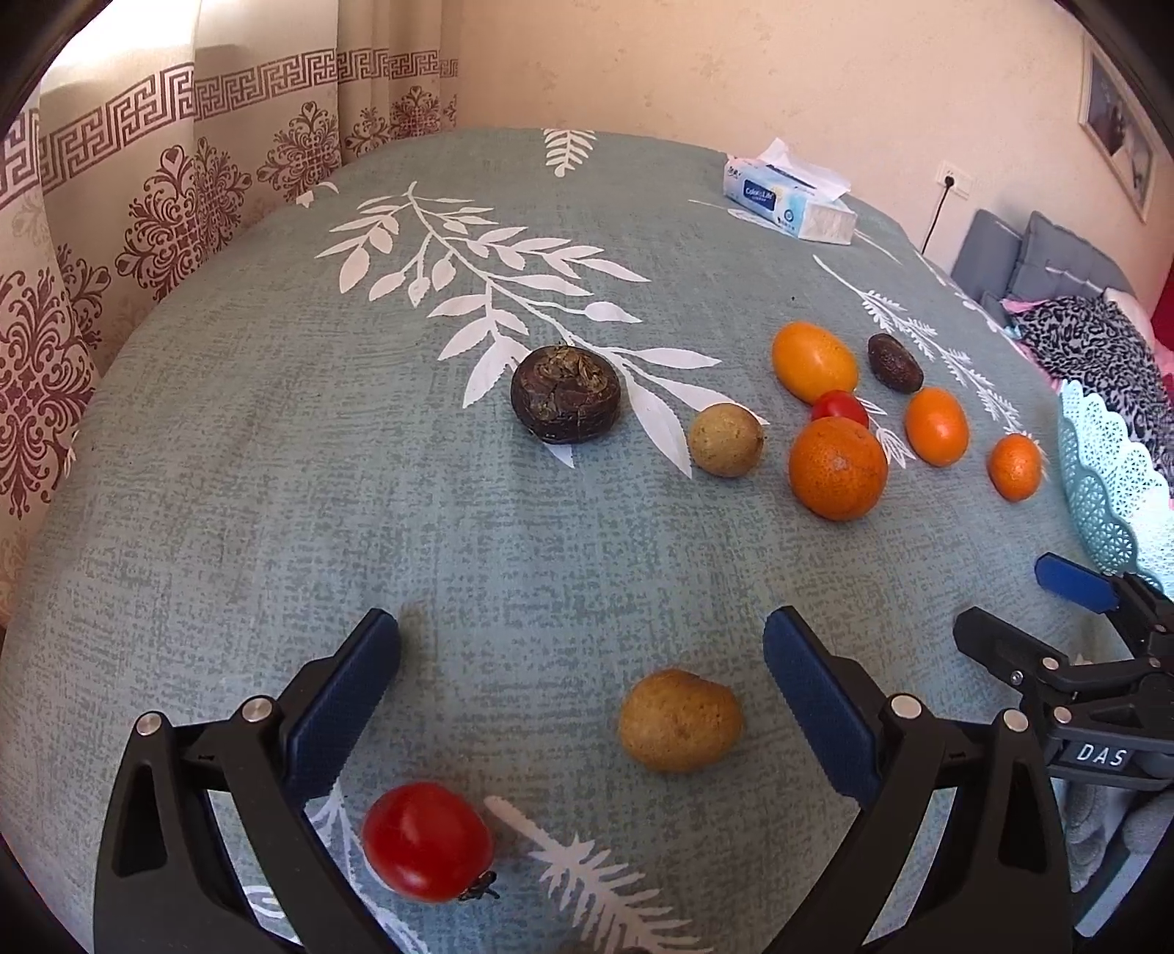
Is this statement false or true: the tomato at pixel x=837, y=402 is not to the right of the dark brown fruit at pixel x=564, y=392?
=> False.
In Hebrew reading order, which of the tissue pack at pixel x=760, y=187 or the dark brown fruit at pixel x=564, y=392 would be read first?
=> The tissue pack.
If the image is covered over from the bottom upward, is the tomato at pixel x=837, y=402 hidden before the tissue pack at pixel x=760, y=187?
=> Yes.
Suppose the tissue pack at pixel x=760, y=187 were placed in the tomato at pixel x=837, y=402's spot. Would it appear larger in the camera image than it does now?
=> Yes.
If a cord tied at the lens exactly reached the dark brown fruit at pixel x=564, y=392, would it be too short for the tissue pack at pixel x=760, y=187?
=> Yes.
